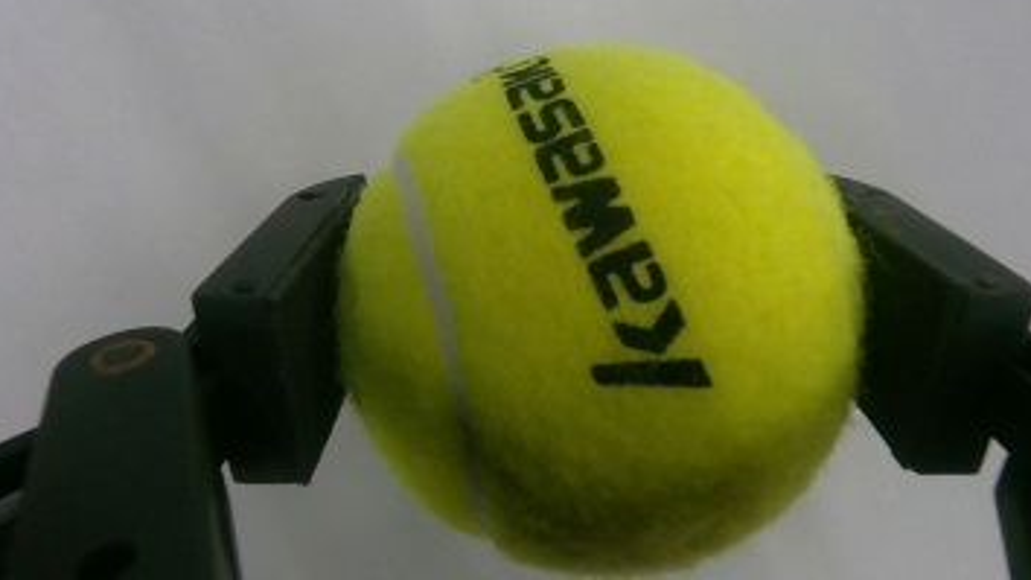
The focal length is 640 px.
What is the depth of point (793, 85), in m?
0.142
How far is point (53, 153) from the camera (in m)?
0.144
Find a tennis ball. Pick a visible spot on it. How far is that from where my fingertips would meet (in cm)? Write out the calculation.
Where the fingertips would meet: pixel (587, 266), depth ≈ 11.2 cm
Tennis ball: pixel (601, 304), depth ≈ 6.4 cm
Ahead = object depth - fingertip depth = 6.4 - 11.2 = -4.8 cm
Right of the fingertips ≈ -0.2 cm
Down from the fingertips ≈ 0.1 cm
Distance = √(ahead² + right² + down²) = √((-4.8)² + (-0.2)² + 0.1²) = 4.8 cm
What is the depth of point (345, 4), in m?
0.141
